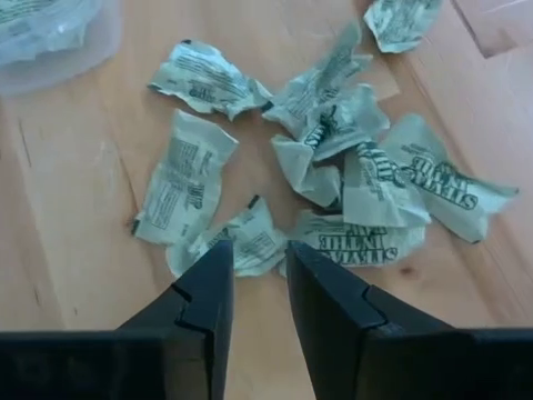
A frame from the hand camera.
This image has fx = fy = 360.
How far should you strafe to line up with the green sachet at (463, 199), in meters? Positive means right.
0.084

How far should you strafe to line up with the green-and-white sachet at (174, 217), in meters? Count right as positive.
-0.035

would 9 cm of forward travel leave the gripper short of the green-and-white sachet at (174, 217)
No.

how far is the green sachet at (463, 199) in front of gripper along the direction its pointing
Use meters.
0.042

